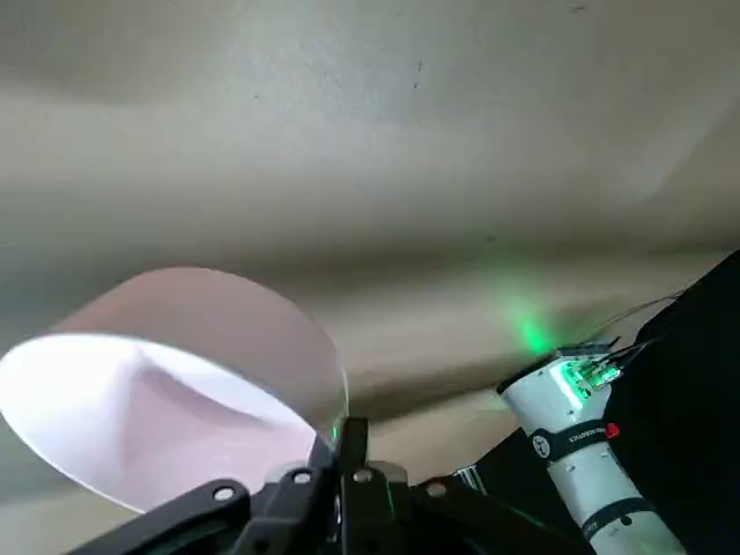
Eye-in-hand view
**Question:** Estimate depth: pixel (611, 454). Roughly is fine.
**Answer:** Approximately 71 centimeters

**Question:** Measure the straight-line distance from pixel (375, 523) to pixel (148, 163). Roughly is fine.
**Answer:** Approximately 24 centimeters

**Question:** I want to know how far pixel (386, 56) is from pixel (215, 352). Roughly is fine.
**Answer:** Approximately 20 centimeters

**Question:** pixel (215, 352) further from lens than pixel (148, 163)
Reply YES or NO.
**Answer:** NO

